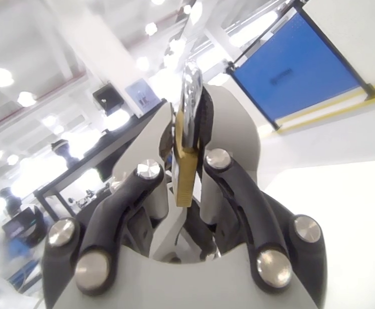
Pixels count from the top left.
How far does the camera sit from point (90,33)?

I'd say 288 cm.

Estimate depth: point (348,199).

Somewhere near 43 cm.

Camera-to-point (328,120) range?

Roughly 245 cm from the viewpoint.

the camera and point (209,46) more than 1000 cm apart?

no

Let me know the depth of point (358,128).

Its depth is about 191 cm.

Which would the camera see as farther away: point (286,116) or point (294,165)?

The farther one is point (286,116).

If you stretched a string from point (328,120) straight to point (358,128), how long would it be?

My estimate is 57 cm.

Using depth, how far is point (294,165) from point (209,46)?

That's roughly 450 cm.

